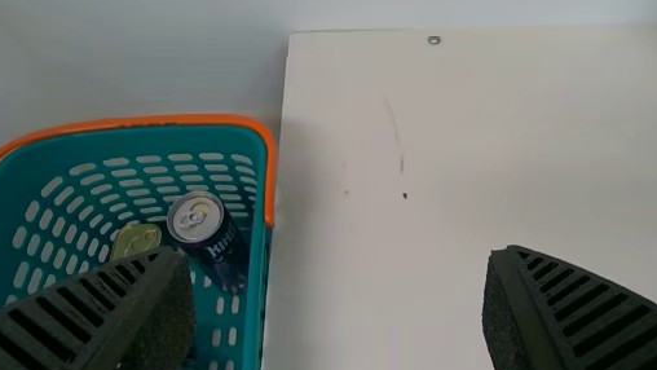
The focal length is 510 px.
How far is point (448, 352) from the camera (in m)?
0.43
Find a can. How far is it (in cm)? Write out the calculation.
Location: (201, 225)
Endpoints: (194, 258), (233, 222)
Apparent size = √((233 − 194)² + (258 − 222)²) = 53 px
Physical size ≈ 5.2 cm
Depth = focal length × physical size ÷ apparent size = 510 × 5.2 ÷ 53 = 50.0 cm
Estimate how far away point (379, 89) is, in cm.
55.6
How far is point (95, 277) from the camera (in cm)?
10.2
